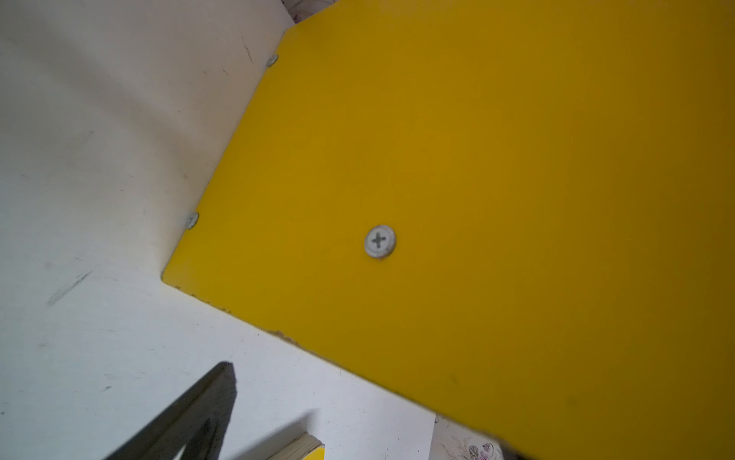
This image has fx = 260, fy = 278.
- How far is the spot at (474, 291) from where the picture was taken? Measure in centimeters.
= 6.5
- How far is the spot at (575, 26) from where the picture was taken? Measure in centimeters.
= 7.9
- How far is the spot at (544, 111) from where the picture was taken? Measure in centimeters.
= 7.3
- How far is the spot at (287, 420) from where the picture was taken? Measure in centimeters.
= 23.8
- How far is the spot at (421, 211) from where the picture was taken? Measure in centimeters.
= 8.2
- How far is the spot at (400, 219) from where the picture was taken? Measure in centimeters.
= 8.4
